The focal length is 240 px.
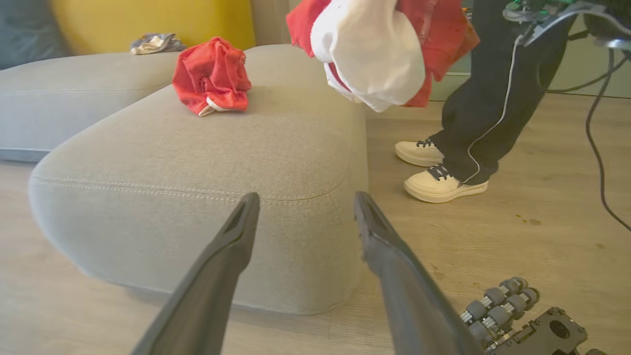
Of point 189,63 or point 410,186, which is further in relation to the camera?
point 410,186

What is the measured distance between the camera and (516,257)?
60.8 centimetres

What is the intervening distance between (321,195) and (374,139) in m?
0.872

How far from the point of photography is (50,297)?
53.2 centimetres

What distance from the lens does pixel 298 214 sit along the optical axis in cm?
30.0

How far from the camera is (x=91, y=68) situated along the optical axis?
85.9cm

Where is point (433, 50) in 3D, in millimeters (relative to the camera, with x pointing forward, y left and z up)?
(190, -95, 96)

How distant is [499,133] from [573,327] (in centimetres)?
47.5

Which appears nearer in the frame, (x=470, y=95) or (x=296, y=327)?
(x=296, y=327)

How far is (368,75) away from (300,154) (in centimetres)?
17.6

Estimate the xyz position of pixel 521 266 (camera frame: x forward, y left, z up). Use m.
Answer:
(0.587, -0.520, -0.239)

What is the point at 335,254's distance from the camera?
32.8cm

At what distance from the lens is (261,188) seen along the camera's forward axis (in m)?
0.306

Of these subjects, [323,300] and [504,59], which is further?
[504,59]

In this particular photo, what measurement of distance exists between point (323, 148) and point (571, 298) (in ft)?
2.231

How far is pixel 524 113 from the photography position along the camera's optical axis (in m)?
0.575

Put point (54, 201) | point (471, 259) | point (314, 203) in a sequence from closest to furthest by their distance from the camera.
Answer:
point (314, 203) → point (54, 201) → point (471, 259)

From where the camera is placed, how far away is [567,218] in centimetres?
70.4

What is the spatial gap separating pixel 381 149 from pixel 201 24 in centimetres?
98.8

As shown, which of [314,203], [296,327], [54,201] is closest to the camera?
[314,203]

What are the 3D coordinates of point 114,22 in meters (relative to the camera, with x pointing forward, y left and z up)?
(1.109, 0.954, 0.710)

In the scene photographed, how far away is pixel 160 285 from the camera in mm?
416

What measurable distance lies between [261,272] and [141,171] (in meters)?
0.220
